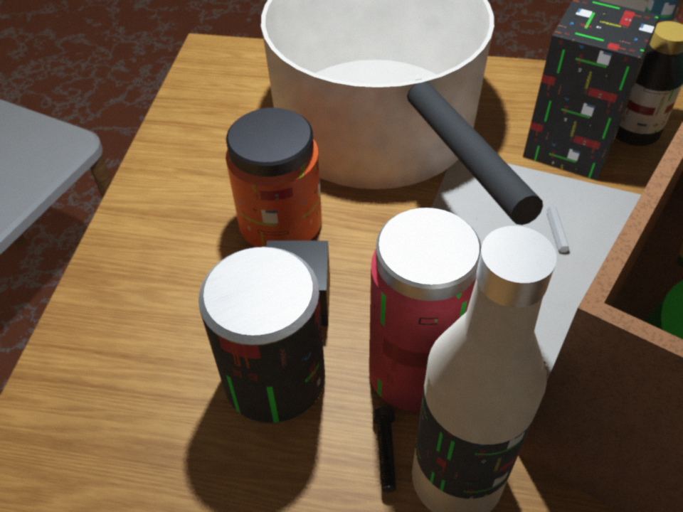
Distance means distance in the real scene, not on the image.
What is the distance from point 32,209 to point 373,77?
0.659 metres

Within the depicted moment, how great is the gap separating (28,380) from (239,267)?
20.2 cm

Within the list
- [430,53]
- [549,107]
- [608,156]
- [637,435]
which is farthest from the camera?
[430,53]

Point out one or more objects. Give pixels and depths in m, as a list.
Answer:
- pot [386,116]: 0.566 m
- box [588,84]: 0.571 m

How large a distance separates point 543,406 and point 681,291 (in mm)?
120

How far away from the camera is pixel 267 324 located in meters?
0.410

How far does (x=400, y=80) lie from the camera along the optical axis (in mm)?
727

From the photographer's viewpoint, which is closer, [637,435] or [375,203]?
[637,435]

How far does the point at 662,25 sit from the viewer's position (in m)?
0.602

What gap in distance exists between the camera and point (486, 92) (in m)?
0.719

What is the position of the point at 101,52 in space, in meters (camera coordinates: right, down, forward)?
(-0.743, -0.628, 2.165)

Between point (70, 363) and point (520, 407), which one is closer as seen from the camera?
point (520, 407)

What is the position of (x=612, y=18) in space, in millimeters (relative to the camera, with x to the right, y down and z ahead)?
(220, -192, 567)

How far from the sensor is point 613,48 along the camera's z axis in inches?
21.29

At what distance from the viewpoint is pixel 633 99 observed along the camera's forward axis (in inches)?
24.89

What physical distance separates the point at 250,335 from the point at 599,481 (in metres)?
0.235

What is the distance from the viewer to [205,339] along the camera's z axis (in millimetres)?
535

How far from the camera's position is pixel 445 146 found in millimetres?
619
